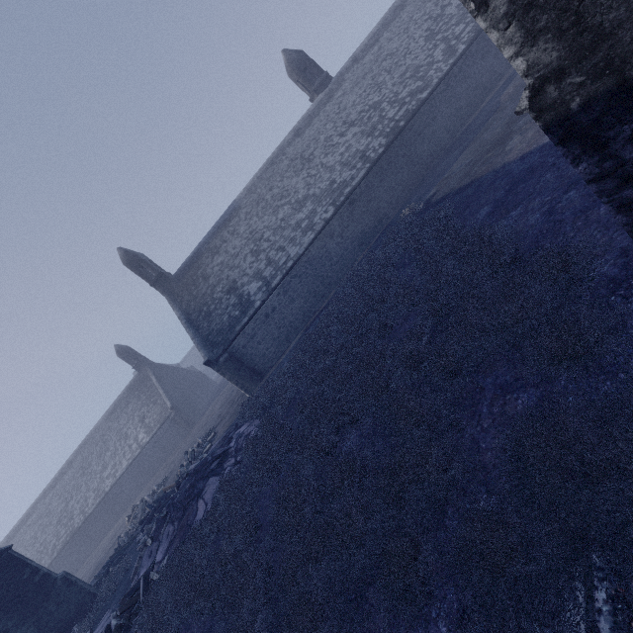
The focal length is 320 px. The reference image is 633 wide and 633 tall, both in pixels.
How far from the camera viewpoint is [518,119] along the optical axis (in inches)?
435

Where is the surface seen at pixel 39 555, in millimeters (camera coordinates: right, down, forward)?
(-30844, 26556, 35188)

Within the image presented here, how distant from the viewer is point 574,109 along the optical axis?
121 inches

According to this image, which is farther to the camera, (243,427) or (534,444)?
(243,427)

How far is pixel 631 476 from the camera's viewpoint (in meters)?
2.23

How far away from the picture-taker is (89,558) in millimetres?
33344

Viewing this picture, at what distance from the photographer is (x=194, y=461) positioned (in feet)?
57.9

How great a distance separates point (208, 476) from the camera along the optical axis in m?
11.9

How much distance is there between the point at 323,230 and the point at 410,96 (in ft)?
32.2

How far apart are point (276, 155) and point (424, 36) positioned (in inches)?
486

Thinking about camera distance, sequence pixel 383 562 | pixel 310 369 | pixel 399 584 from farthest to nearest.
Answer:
pixel 310 369
pixel 383 562
pixel 399 584

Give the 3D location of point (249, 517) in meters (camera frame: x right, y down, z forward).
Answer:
(-1.51, 4.56, 7.17)

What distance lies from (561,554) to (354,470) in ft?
10.3

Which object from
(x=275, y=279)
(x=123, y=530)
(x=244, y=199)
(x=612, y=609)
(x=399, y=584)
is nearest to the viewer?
(x=612, y=609)

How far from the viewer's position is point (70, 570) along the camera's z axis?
3441 centimetres

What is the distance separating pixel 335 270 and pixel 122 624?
1678 cm

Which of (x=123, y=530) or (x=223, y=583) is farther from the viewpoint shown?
(x=123, y=530)

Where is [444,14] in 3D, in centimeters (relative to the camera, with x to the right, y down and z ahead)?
(837, -1975, 2069)

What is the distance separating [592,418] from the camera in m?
2.68

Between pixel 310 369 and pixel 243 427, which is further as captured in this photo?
pixel 243 427

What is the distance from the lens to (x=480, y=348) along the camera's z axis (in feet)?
14.7

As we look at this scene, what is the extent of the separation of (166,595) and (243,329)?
1254 centimetres

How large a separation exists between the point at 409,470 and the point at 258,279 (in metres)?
16.6
